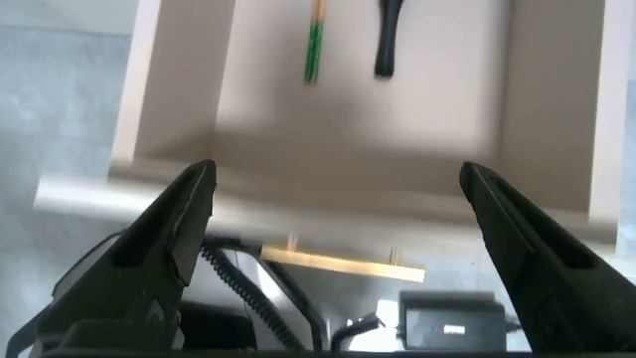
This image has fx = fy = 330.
What's the distance to the spot at pixel <266, 341> from the camera position?
Roughly 50.1cm from the viewpoint.
Compared with the spot at pixel <460, 339>, is the spot at pixel <149, 66> farther from the camera? (Y/N)
N
Where along the depth axis is the spot at pixel <319, 61>, counting from the camera?
Estimated at 39.6cm.
Please determine how far apart the spot at pixel <319, 61> and the spot at pixel <266, 341> are.
Straight line: 41.7cm.
what depth is the spot at pixel <525, 60> at
The spot at pixel <525, 60> sits about 34.7cm away.
How far is the spot at pixel <613, 134> from me, looking through this camera?
About 23.3cm.
